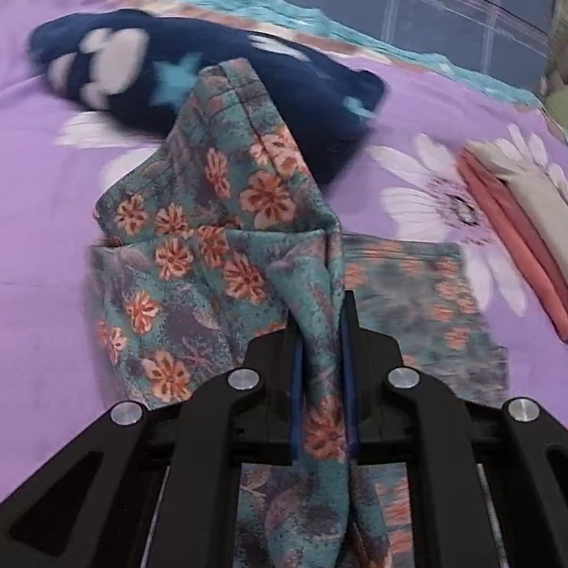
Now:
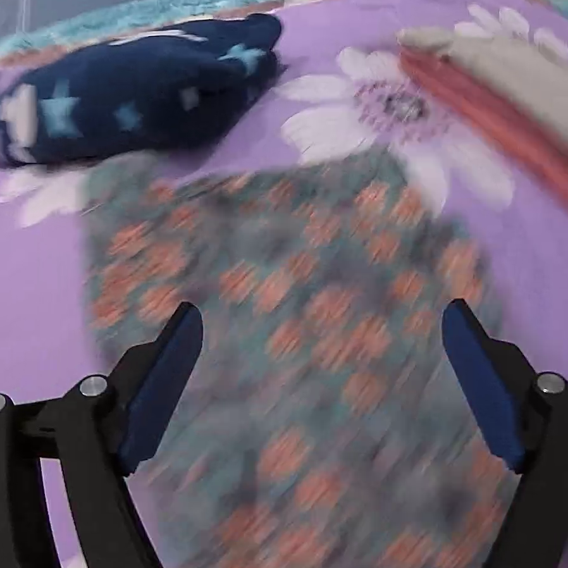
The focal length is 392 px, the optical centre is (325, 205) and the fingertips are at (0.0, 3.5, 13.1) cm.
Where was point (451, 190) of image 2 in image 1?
[492, 294]
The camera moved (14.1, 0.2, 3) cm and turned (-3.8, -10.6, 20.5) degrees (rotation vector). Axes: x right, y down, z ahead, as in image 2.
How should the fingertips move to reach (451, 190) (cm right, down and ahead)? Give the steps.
Match in image 1: (492, 294)
Lens distortion: too large to triangulate
Depth by eye ~ 27.8 cm
Right of the camera ~ 9.2 cm
Down from the camera ~ -1.1 cm
Offset = (right, down, depth) - fingertips = (9.2, -1.1, 27.8) - (0.0, 3.5, 13.1) = (9.2, -4.6, 14.7) cm
Between the fingers? no
